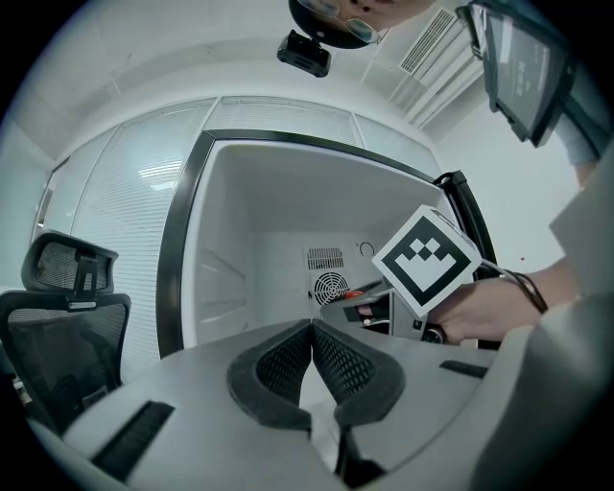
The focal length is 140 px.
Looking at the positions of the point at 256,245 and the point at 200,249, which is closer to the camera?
the point at 200,249

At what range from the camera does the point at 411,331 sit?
0.355 ft

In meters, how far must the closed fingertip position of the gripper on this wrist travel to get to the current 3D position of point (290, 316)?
0.20

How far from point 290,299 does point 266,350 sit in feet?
0.79

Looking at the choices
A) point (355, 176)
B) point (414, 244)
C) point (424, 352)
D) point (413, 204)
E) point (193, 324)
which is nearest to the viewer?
point (424, 352)

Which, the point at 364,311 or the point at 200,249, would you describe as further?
the point at 364,311

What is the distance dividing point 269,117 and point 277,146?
104.4 centimetres

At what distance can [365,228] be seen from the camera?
343 millimetres

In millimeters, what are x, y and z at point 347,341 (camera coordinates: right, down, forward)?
(21, 53, 70)

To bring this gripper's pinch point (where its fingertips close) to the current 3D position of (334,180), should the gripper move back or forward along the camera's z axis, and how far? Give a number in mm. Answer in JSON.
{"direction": "forward", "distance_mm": 74}

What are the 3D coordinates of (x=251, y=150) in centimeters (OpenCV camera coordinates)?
(-5.8, -9.9, 12.7)

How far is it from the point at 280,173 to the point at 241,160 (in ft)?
0.15

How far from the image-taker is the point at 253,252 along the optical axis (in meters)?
0.29

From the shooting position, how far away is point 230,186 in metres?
0.14

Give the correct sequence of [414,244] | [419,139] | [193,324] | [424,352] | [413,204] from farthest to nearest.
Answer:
[419,139], [413,204], [414,244], [193,324], [424,352]

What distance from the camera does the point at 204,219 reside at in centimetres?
9.9

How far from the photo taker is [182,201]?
3.57 inches

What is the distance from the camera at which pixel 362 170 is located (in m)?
0.17

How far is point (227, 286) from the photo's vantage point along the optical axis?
0.14 metres

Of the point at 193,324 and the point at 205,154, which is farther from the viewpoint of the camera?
the point at 205,154

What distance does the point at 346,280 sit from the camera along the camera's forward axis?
1.102 ft

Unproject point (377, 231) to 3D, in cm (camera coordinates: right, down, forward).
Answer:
(18.0, -3.9, 36.0)

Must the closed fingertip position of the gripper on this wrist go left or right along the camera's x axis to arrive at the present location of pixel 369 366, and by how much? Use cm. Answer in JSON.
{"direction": "right", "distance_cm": 1.9}

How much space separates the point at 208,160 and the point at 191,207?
0.05m

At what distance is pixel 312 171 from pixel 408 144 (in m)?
1.63

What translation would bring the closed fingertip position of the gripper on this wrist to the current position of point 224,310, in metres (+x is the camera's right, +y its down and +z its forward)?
(-0.090, 0.009, 0.012)

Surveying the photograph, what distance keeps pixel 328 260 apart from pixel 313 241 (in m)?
0.06
